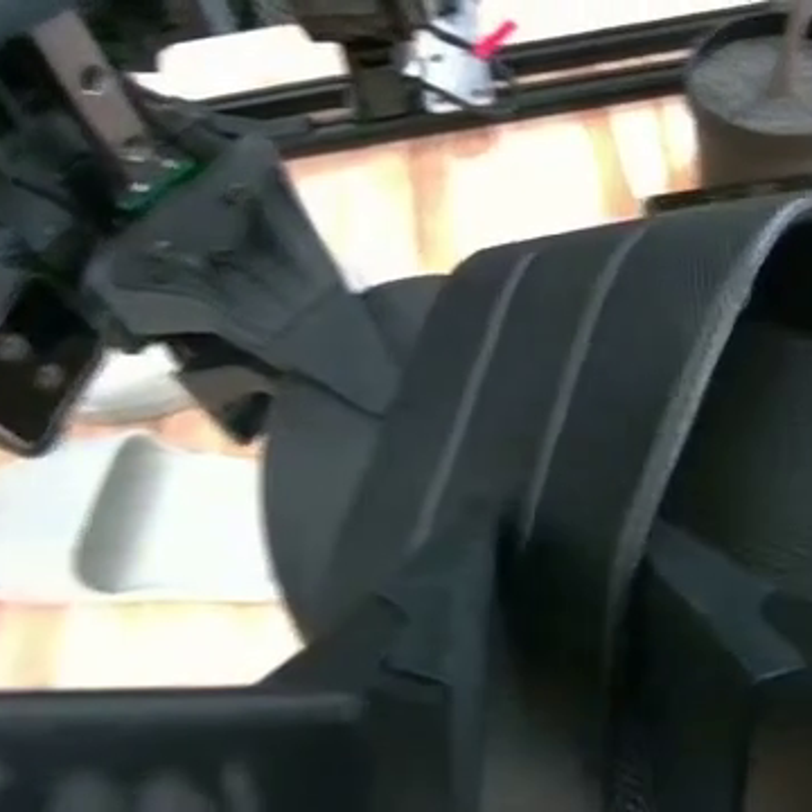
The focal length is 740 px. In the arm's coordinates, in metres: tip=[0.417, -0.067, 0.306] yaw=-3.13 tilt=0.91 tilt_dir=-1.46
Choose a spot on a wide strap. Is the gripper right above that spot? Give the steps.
Wide strap: at (578, 574)
Where the gripper would land: (566, 527)
Error right in the picture ≈ 0.002 m
Error up in the picture ≈ -0.010 m
Picture right, in the arm's axes = (cos(yaw), sin(yaw)) = (cos(-3.13), sin(-3.13)) = (-1.000, -0.012)
Picture up, in the arm's axes = (-sin(yaw), cos(yaw)) = (0.012, -1.000)
Move = error right × picture right + error up × picture up = 0.002 × (-1.000, -0.012) + (-0.010) × (0.012, -1.000) = (-0.002, 0.010) m
Goal = tip + move = (0.417, -0.067) + (-0.002, 0.010) = (0.415, -0.057) m
Length of the move = √((-0.002)² + 0.010²) = 0.010 m
Lined up (within 0.02 m)? 0.010 < 0.02, so yes
